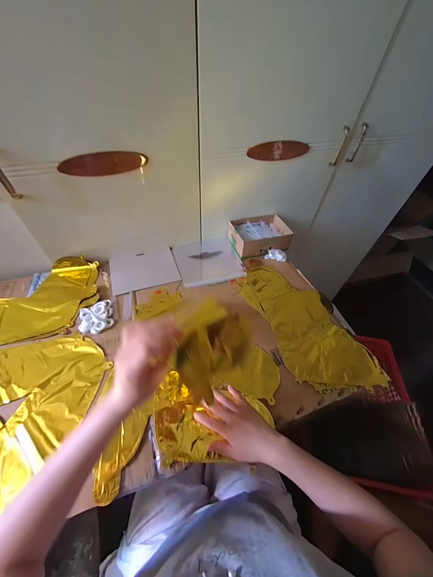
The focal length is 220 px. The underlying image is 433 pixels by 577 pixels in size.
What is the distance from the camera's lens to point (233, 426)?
1.277ft

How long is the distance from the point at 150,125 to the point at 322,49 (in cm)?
44.2

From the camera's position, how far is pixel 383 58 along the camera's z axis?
20.96 inches

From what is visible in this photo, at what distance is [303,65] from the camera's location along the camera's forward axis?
50.9cm

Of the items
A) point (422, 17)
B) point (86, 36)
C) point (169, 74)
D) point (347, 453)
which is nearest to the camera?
point (86, 36)

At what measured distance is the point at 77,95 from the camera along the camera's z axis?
51.8 centimetres

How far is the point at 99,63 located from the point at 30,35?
132mm

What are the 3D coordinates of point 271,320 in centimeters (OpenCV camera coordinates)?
(14.3, 8.4, 56.9)

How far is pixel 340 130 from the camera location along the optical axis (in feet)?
2.08

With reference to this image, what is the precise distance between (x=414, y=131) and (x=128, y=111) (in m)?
1.08

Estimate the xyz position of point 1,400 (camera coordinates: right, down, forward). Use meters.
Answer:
(-0.417, 0.217, 0.422)

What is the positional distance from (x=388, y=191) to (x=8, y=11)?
1.34 m

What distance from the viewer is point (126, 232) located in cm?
67.0

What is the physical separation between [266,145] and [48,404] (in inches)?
31.33

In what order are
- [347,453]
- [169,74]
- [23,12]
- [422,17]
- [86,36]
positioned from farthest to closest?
[422,17] → [347,453] → [169,74] → [86,36] → [23,12]

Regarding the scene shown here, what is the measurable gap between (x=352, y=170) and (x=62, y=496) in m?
1.46

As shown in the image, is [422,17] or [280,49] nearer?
[280,49]

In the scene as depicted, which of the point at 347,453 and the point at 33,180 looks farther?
the point at 347,453

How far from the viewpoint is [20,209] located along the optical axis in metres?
0.52

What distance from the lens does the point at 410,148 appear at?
0.90m

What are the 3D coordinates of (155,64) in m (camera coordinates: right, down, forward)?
(-0.156, -0.571, 0.563)

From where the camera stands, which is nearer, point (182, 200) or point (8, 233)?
point (182, 200)

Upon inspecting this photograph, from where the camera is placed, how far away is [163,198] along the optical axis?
65.8cm
